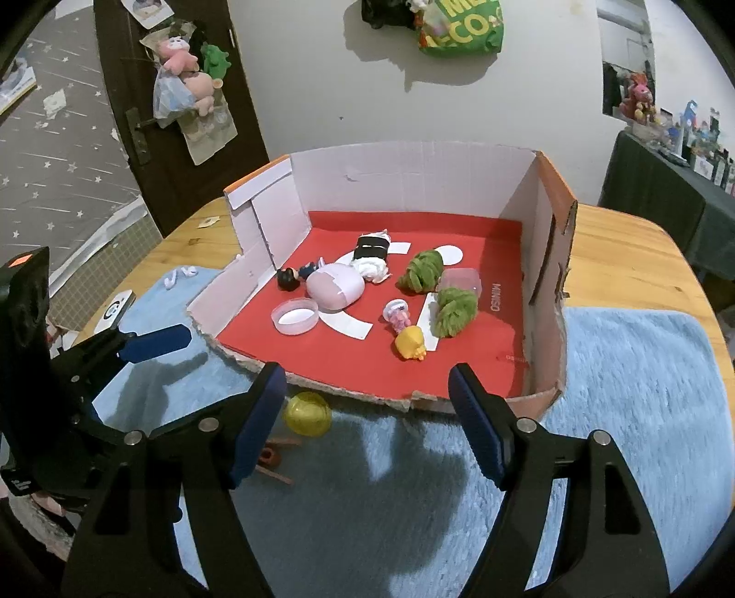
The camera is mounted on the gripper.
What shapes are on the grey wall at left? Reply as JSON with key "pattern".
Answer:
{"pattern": "stars"}
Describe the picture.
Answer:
Dark gripper fingers reach toward an open cardboard box with a red base holding small toys and other little items, set on a blue towel on a wooden table.
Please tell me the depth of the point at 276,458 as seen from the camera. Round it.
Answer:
16 centimeters
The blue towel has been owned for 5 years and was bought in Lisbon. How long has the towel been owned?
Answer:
5 years
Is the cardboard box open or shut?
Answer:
Open
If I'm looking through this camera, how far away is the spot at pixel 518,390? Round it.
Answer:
15 centimeters
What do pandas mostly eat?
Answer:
Bamboo
